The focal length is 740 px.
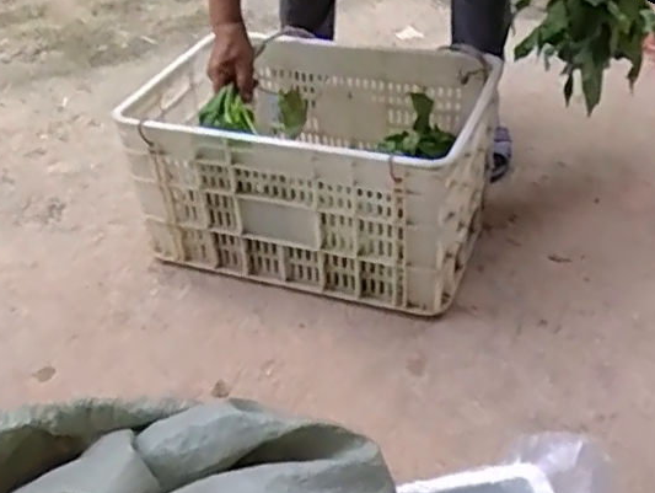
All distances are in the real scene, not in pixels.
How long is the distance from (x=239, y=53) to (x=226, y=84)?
5.2 centimetres

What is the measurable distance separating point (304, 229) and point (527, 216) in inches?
18.63

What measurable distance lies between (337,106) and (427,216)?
44.4cm

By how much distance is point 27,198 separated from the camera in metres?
1.608

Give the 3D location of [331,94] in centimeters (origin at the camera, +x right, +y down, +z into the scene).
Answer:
(0.7, -29.9, 145.2)

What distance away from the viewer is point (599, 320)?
1.199 m

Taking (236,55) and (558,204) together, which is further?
(558,204)

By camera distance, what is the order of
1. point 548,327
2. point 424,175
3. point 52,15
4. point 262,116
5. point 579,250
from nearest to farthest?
1. point 424,175
2. point 548,327
3. point 579,250
4. point 262,116
5. point 52,15

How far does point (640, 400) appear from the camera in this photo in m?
1.066

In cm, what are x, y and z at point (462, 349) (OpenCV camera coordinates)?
(21.5, 16.4, 117.8)

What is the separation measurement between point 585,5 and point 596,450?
83.4 centimetres

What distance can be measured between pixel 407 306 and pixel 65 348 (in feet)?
1.875

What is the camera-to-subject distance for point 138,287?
1.354 metres

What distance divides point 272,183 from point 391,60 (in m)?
0.342

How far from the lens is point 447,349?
1.182m

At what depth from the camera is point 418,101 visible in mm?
1361

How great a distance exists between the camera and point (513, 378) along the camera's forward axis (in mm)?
1120

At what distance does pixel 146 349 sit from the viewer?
48.43 inches

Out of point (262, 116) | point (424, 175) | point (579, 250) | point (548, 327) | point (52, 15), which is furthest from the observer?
point (52, 15)

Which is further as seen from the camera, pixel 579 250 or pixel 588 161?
pixel 588 161

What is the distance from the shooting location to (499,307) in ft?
4.115

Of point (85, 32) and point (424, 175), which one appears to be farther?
point (85, 32)

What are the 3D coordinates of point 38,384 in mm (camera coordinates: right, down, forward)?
(-465, 222, 1195)
